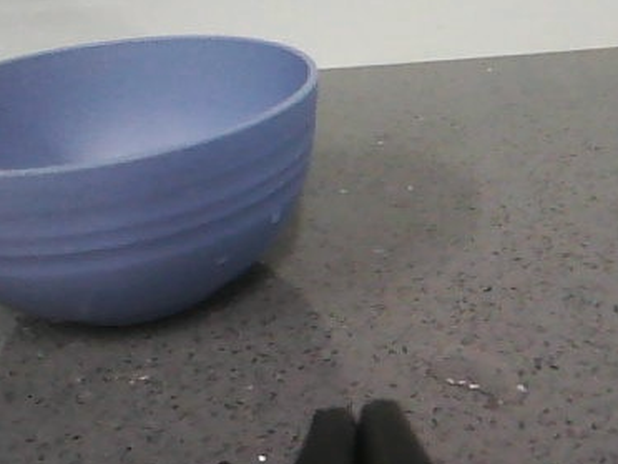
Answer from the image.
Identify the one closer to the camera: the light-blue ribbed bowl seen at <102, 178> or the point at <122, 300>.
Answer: light-blue ribbed bowl seen at <102, 178>
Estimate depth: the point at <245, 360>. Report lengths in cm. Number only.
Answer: 26.0
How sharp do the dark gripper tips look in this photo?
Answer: They look blurry and out of focus.
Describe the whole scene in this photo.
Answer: A blue bowl with ridges around its outside sits on a grey-brown speckled surface, partly cut off by the left edge of the picture. A pale, plain area runs along the top behind the surface. The dark tips of the gripper poke in at the bottom edge.
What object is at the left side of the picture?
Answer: A blue ribbed bowl
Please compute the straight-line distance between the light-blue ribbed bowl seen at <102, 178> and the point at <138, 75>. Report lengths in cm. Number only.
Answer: 14.9
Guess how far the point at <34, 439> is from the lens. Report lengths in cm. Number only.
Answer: 23.8
